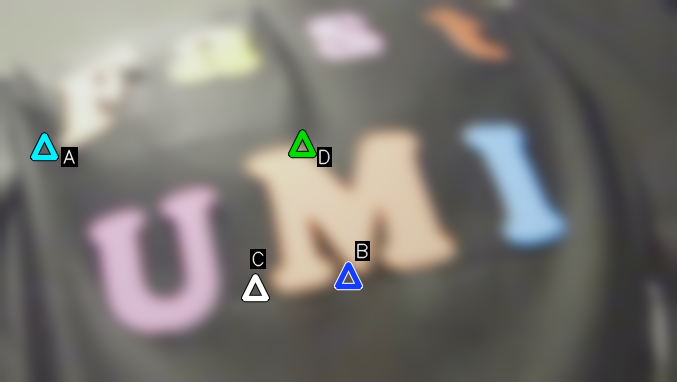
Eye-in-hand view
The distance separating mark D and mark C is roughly 0.376 m.
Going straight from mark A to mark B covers 0.934 m.
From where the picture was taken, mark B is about 0.720 m away.
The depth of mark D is 0.875 m.
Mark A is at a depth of 0.918 m.
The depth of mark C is 0.702 m.
